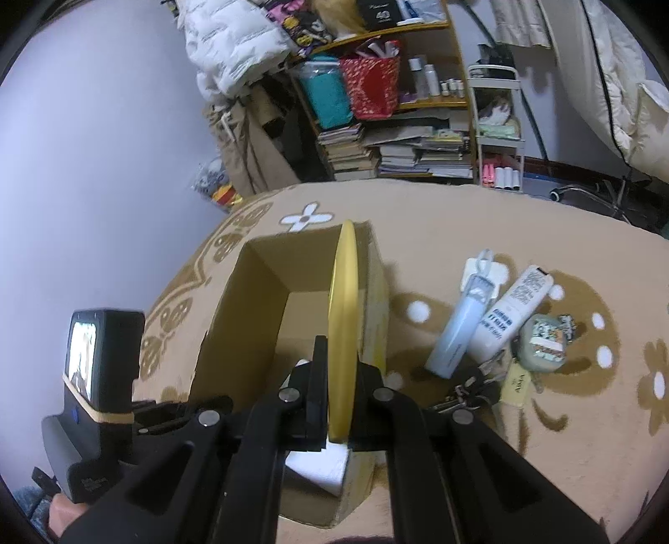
From the viewpoint of this shot, is the pale blue tube at (456, 331) under 0.3 metres away?

yes

Between the round printed case at (542, 345) and pixel (219, 144), how far is it? No need to be exact.

1.32 metres

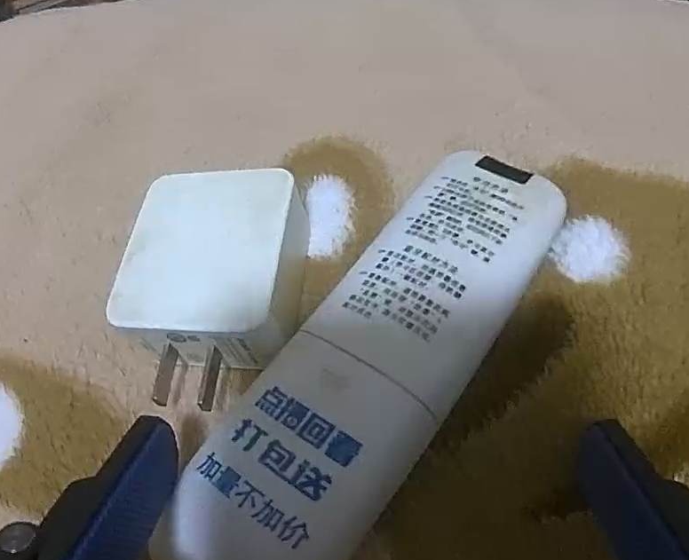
From the viewpoint of this shot, is the beige fleece blanket at (559, 84) under 0.27 metres away?

yes

Between the beige fleece blanket at (559, 84) and the white plug adapter at (211, 265), how far is it? No need to be exact.

0.14 metres

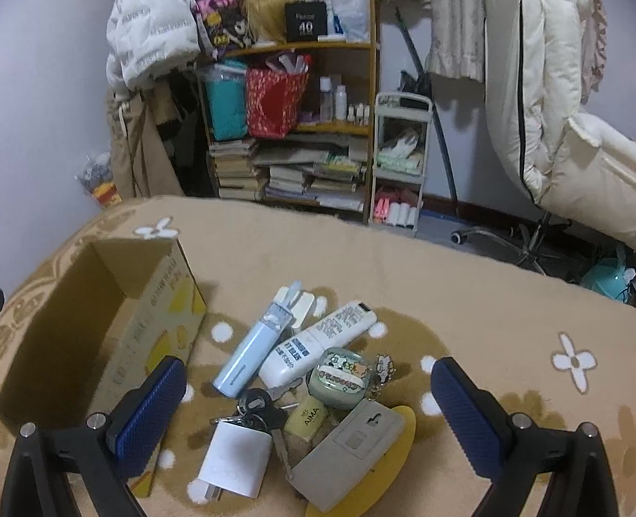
From the viewpoint of this shot, is the shelf at (335, 128) under 2 metres away?

yes

Between the white remote at (318, 341) and the shelf at (335, 128), how far is it? No need to be exact.

0.89 metres

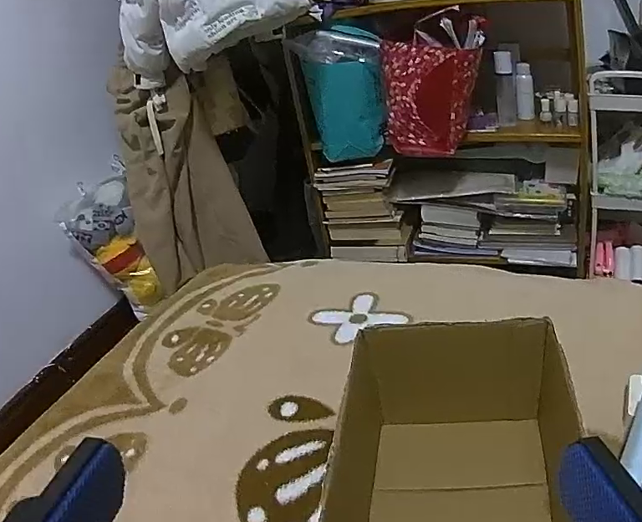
From the viewpoint of this shot, is the cluttered wooden shelf at (459, 115) under 0.5 metres away?

no

Between the cluttered wooden shelf at (459, 115) and pixel (124, 320), how far is it? No need to be exact.

1.06 metres

